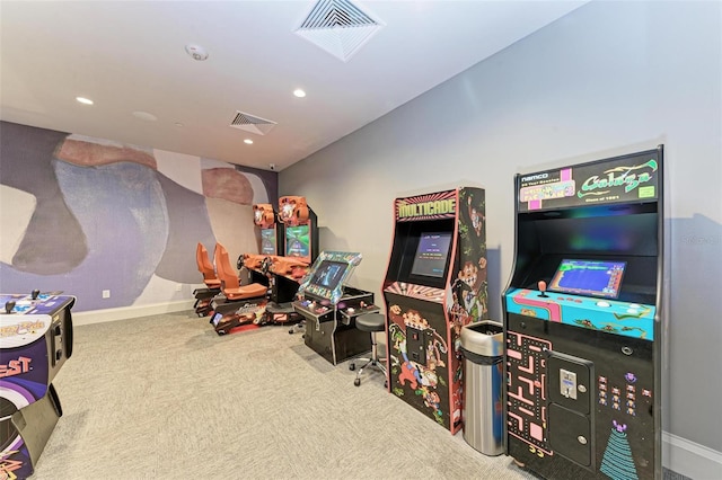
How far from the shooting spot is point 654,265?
4.63 feet

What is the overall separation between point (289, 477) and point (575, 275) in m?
2.06

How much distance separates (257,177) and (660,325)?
6.65 metres

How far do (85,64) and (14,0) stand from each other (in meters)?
0.75

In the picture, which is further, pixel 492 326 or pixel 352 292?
pixel 352 292

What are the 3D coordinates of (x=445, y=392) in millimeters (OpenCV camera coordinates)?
(621, 1130, 2066)

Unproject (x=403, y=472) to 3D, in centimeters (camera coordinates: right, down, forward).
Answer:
(26, 141, 169)

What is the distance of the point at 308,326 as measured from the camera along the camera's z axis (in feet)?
11.9

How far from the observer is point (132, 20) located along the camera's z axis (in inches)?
84.0

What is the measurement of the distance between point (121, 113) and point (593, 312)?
5.33 m

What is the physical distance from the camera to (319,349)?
3357 mm

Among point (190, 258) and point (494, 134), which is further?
point (190, 258)

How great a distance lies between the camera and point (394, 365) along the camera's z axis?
2488 millimetres

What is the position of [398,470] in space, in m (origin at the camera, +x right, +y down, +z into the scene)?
(0.23, 1.40, 1.70)

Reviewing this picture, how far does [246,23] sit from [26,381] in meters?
2.79

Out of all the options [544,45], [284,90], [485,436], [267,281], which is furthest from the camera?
[267,281]

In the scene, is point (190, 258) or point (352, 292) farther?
point (190, 258)

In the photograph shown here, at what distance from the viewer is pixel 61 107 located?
3.57m

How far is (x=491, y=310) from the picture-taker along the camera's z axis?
8.57 feet

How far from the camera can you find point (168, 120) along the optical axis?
12.8ft

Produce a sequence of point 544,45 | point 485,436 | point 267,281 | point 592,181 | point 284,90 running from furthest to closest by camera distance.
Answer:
point 267,281 → point 284,90 → point 544,45 → point 485,436 → point 592,181

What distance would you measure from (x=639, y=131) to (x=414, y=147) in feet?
6.42

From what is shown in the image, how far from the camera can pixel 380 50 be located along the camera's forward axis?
2475 millimetres
